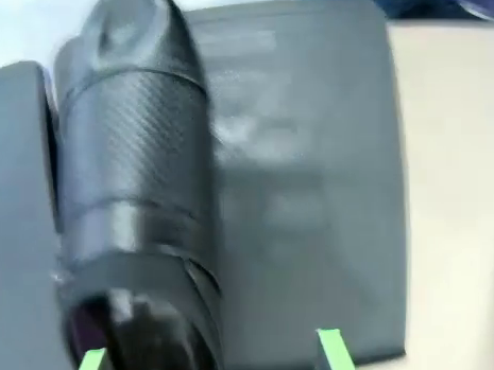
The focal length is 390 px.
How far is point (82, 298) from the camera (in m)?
0.137
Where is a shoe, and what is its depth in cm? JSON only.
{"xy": [137, 173], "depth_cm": 15.5}
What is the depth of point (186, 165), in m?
0.165
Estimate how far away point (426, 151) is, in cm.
29.8
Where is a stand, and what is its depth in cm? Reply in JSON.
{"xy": [312, 183], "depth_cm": 22.0}
